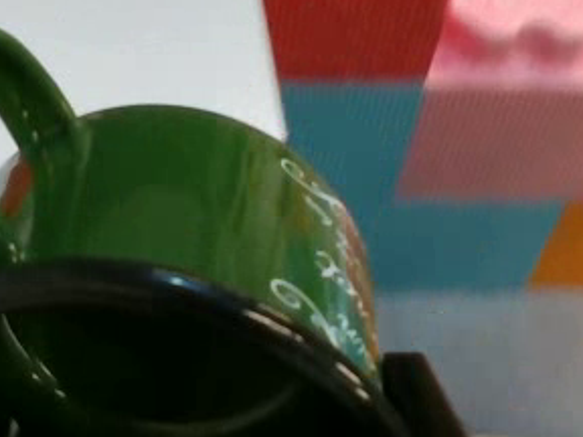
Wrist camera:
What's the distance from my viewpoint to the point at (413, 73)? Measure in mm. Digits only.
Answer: 933
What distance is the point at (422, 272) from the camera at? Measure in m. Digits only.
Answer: 1.172
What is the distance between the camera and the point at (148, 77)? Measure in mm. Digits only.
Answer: 602
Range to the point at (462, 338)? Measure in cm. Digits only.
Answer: 120.6
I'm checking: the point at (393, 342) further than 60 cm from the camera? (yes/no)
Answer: yes
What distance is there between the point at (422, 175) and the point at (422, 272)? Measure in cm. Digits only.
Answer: 16.2
